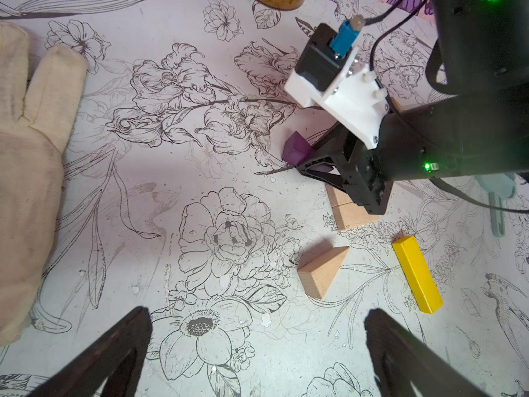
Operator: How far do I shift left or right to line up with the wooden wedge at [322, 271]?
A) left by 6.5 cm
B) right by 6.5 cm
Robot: B
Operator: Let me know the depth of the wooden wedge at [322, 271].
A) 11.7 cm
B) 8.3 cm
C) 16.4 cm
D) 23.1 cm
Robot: D
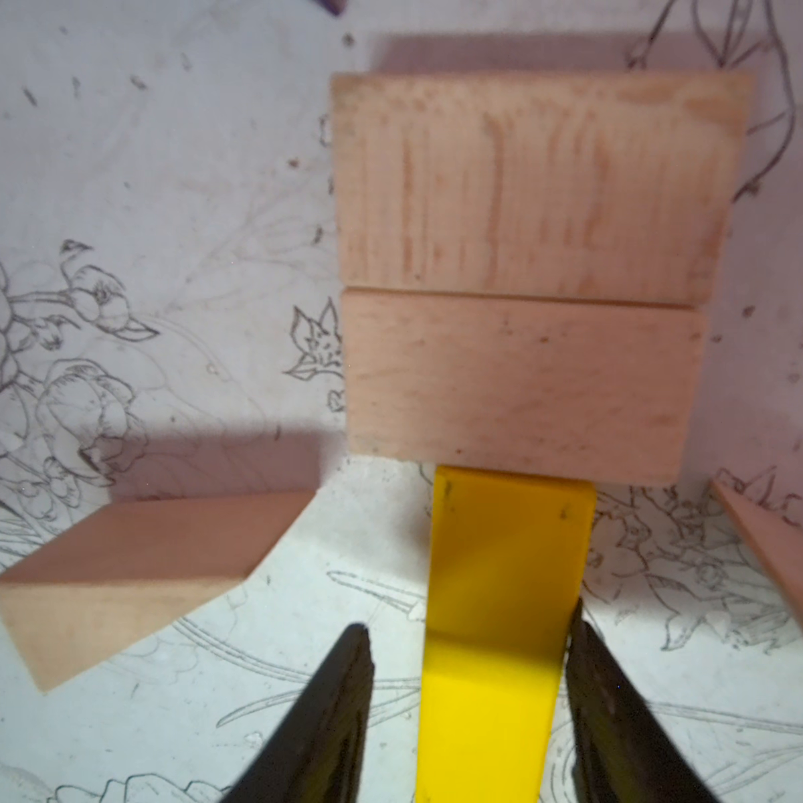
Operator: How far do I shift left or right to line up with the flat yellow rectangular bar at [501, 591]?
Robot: Right by 0.6 cm
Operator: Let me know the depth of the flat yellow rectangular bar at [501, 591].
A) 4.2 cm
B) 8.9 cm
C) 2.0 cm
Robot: B
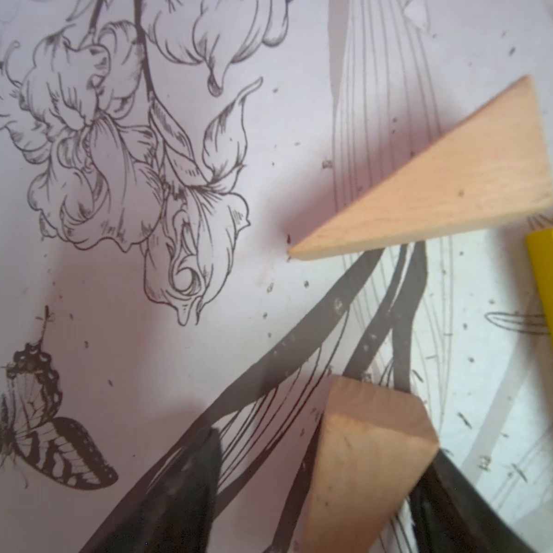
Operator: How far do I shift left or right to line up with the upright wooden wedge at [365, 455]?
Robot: Right by 1.2 cm
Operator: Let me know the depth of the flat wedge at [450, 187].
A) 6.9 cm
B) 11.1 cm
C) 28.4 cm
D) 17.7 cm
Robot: A
